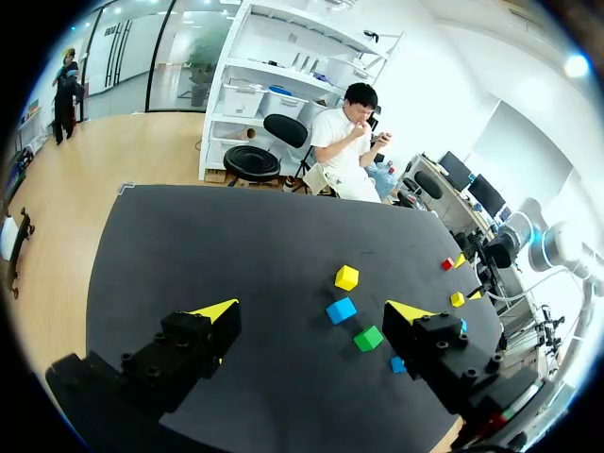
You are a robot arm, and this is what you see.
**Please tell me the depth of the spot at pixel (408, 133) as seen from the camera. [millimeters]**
2301 mm

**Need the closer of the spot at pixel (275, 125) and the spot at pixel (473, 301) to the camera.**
The spot at pixel (473, 301)

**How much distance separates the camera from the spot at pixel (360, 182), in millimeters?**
1330 mm

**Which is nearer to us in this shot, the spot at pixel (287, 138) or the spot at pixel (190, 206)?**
The spot at pixel (190, 206)

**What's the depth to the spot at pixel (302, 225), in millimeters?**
417 mm

